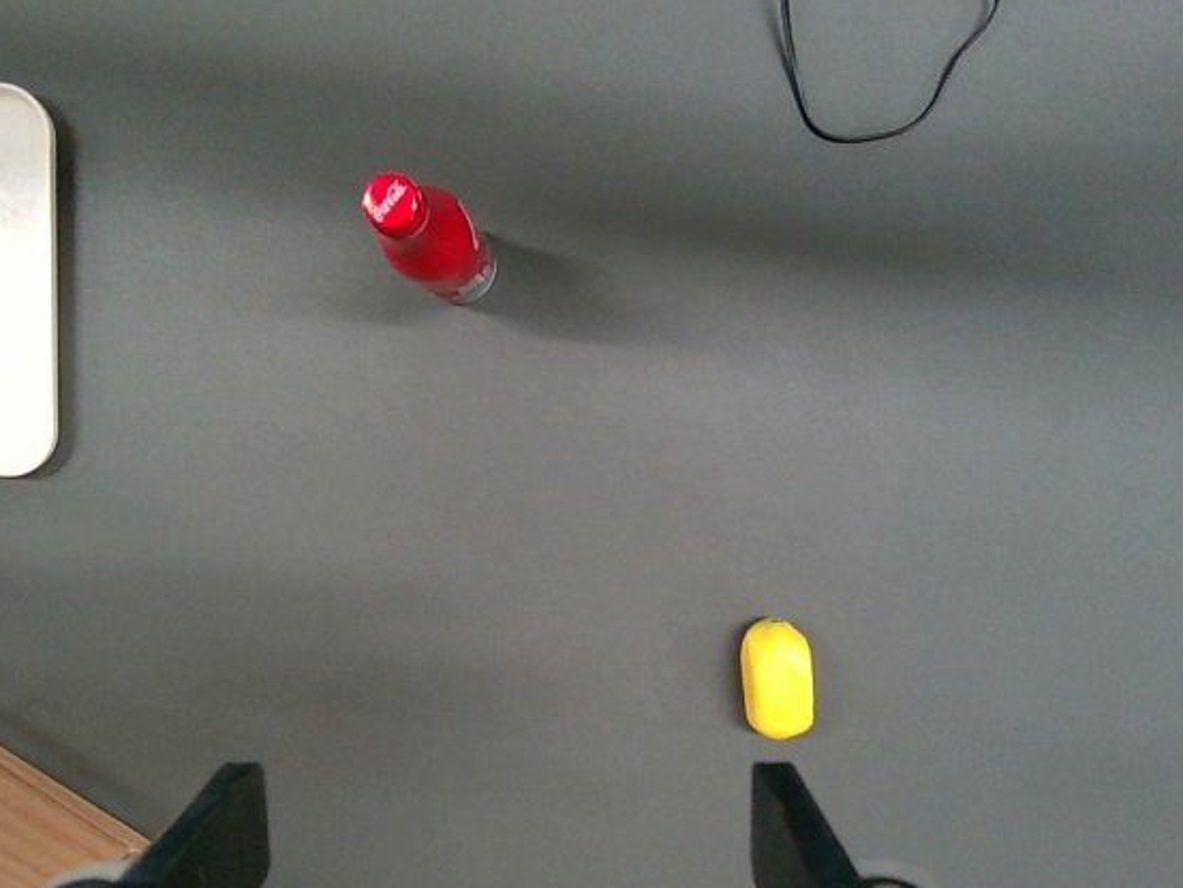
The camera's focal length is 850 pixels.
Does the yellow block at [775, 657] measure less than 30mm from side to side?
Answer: No
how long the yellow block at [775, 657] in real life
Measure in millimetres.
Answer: I'd say 81mm.
